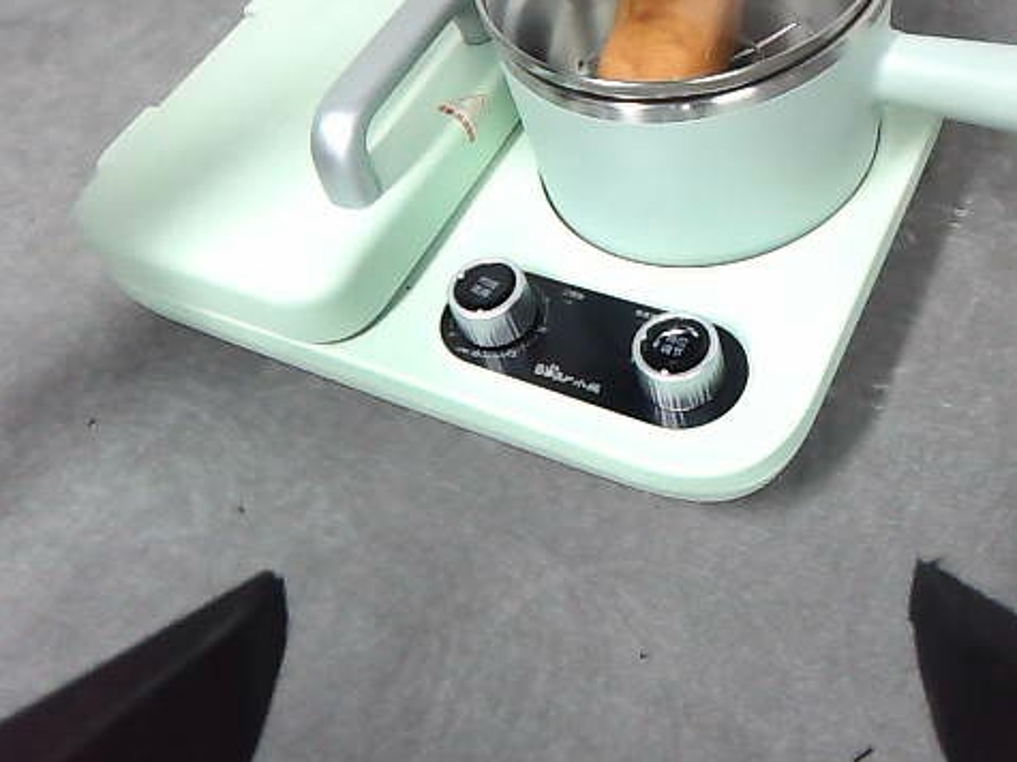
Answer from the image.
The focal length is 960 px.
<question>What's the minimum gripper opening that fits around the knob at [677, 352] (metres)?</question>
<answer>0.03 metres</answer>
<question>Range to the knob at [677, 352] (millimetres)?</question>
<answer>359 millimetres</answer>
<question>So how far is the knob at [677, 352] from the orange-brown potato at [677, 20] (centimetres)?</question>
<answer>13 centimetres</answer>
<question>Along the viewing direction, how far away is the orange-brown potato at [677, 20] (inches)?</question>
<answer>15 inches</answer>
